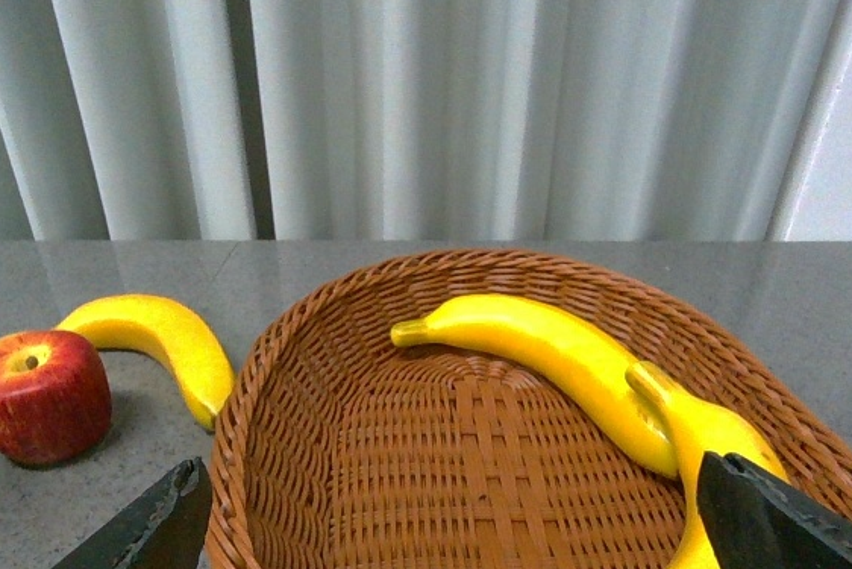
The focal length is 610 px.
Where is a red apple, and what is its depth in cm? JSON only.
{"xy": [38, 389], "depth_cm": 30.7}
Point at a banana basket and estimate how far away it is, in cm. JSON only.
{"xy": [428, 518], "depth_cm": 28.6}
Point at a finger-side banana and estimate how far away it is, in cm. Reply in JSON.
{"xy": [535, 334], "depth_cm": 36.7}
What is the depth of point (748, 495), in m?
0.088
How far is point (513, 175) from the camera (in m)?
0.610
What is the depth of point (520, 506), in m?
0.292
